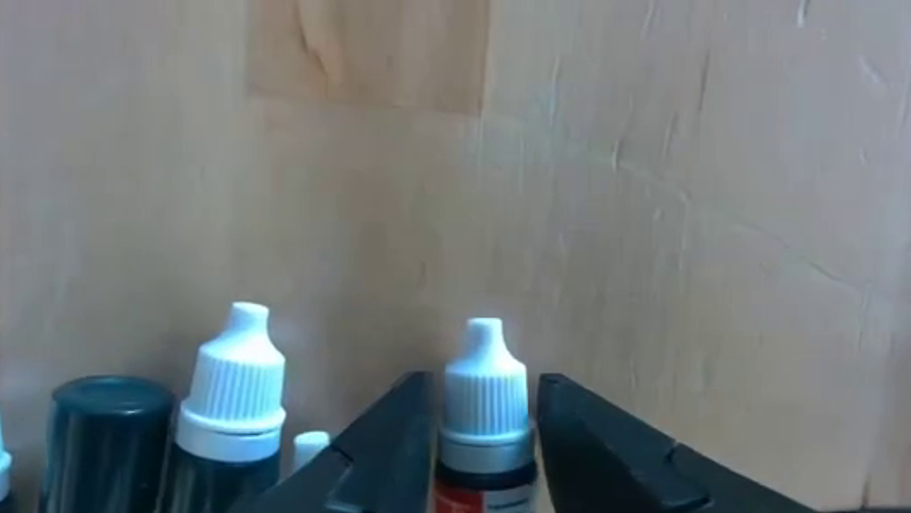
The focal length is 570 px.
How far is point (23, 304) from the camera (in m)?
0.103
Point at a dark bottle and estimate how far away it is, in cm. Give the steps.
Pixel: (225, 455)
Opposite edges: (182, 405), (282, 423)
Size in the image = sqrt((282 - 182)^2 + (423 - 405)^2) = 102 px
Actual size: about 1.6 cm
Depth = focal length * actual size / size in the image = 570 * 1.6 / 102 = 8.9 cm
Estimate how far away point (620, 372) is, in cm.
11.1
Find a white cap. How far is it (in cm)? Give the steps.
Pixel: (232, 411)
Opposite edges: (223, 460), (256, 304)
Size in the image = sqrt((256 - 223)^2 + (460 - 304)^2) = 159 px
Actual size: about 2.5 cm
Depth = focal length * actual size / size in the image = 570 * 2.5 / 159 = 9.0 cm
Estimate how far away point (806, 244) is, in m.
0.109
